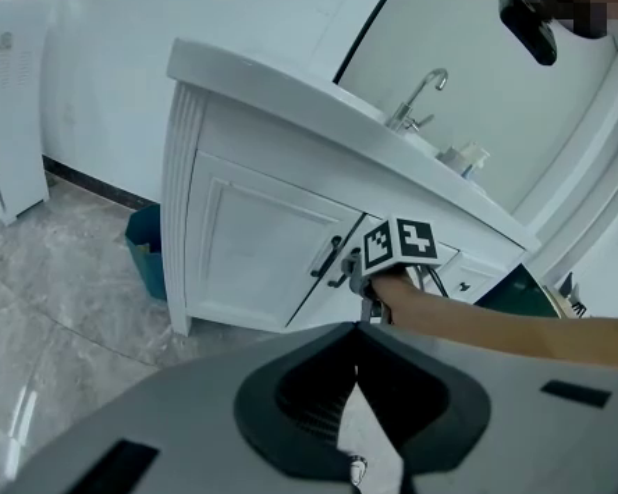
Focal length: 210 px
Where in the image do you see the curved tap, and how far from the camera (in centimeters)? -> (404,110), 56cm
